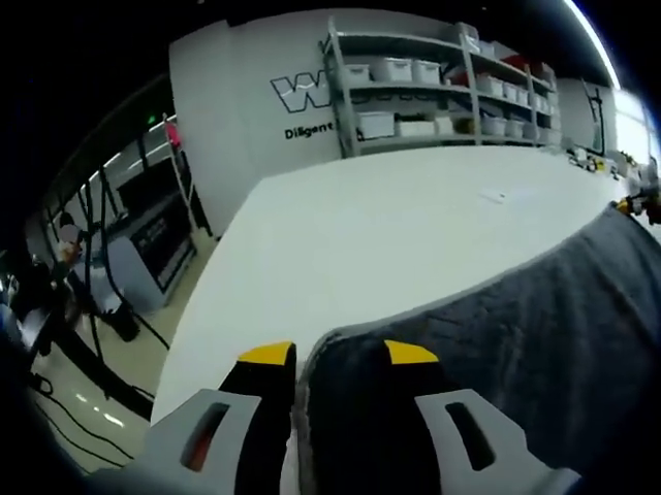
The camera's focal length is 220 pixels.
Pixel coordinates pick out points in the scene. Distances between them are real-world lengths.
A straight line from point [415, 231] to point [183, 365] would be 0.28 m long.
Point [278, 109] is farther from the camera than point [415, 231] by 2.02 m.
Along the camera's viewing axis, point [174, 136] is 2.03 m out.
